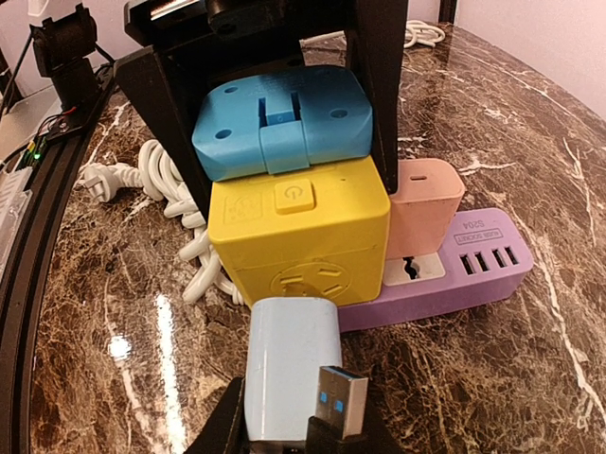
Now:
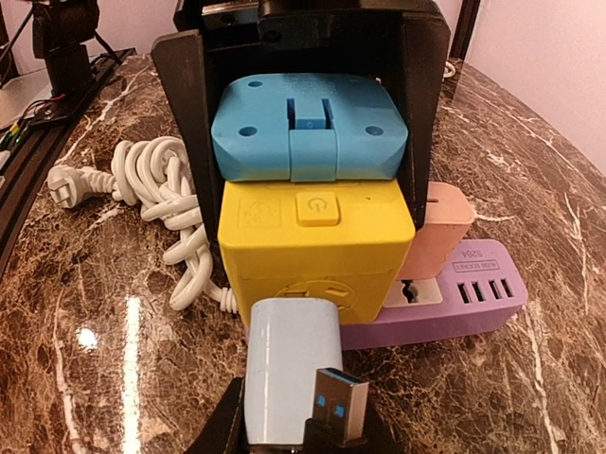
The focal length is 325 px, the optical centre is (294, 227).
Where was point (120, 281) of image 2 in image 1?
[162, 261]
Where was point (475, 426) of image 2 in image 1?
[501, 350]
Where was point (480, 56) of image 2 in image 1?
[468, 17]
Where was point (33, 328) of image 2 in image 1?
[85, 317]
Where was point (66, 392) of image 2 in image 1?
[124, 366]
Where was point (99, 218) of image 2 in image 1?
[133, 210]
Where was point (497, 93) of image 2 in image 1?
[489, 51]
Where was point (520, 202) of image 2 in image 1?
[520, 150]
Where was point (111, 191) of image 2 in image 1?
[142, 186]
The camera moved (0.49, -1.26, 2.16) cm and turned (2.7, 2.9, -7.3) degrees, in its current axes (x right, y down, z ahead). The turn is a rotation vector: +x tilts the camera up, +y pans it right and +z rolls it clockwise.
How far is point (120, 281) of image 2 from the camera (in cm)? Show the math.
In image 1: (162, 261)
Lens distortion: too large to triangulate
Depth ~ 17.6 cm
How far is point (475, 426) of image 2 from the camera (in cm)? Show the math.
In image 1: (501, 350)
Lens distortion: too large to triangulate
Depth ~ 12.8 cm
